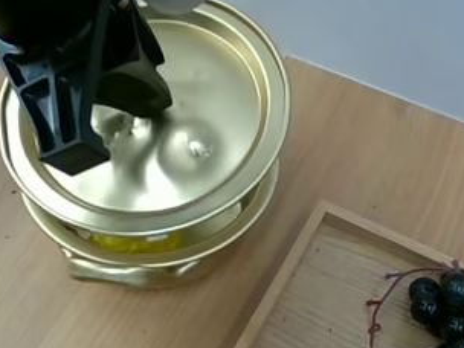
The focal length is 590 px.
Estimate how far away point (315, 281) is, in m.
0.407
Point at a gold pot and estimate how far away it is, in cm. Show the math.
Location: (150, 219)
Endpoints: (35, 219), (285, 75)
Apparent size = √((285 - 35)² + (219 - 75)²) = 289 px
Real size ≈ 17.1 cm
Depth = focal length · real size / apparent size = 590 · 17.1 / 289 = 34.9 cm
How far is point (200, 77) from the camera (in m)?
0.360
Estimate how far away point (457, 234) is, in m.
0.440
